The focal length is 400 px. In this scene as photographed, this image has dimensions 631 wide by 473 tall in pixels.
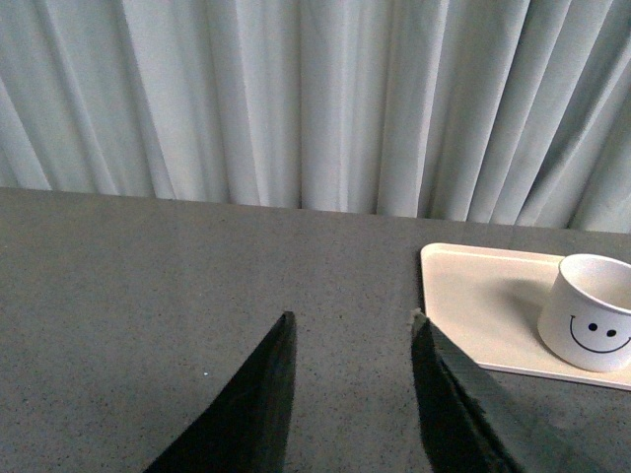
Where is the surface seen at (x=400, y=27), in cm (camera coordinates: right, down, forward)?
(11.4, -28.7, 52.1)

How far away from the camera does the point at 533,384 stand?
0.38 metres

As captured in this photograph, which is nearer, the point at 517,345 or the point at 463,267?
the point at 517,345

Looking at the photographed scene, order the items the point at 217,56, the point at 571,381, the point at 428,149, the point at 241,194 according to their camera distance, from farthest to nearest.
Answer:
the point at 241,194 > the point at 428,149 > the point at 217,56 > the point at 571,381

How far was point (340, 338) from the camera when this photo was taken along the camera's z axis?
0.42 meters

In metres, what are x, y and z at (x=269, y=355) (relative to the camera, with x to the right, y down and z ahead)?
(-0.009, 0.023, 0.081)

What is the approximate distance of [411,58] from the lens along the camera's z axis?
531 mm

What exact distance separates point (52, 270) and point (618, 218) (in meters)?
0.86

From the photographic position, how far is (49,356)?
393 mm

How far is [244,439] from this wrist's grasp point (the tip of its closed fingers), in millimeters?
46

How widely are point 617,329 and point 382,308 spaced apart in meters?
0.23

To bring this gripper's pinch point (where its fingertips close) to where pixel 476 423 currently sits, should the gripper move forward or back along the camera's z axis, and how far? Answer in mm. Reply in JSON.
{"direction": "back", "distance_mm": 37}

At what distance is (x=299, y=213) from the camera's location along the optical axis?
2.279ft

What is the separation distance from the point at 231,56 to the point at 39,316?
0.41 metres

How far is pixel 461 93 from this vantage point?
0.57 m

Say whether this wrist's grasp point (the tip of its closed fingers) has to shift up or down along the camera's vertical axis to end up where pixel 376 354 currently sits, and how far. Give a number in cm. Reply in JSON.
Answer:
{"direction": "down", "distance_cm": 9.4}

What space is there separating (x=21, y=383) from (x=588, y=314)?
53.0 cm

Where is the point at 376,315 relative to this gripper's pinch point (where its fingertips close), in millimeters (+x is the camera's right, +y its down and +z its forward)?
(62, 64, 355)

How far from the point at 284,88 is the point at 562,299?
0.47m

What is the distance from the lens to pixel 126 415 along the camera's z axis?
0.34 metres

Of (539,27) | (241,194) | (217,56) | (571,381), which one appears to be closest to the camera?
(571,381)

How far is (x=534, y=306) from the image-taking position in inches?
18.79

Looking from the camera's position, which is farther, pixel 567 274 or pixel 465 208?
pixel 465 208

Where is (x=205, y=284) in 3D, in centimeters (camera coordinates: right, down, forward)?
(-14.0, 5.4, 50.4)

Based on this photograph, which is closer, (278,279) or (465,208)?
(278,279)

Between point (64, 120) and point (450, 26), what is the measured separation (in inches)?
24.74

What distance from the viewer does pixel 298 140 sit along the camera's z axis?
647 millimetres
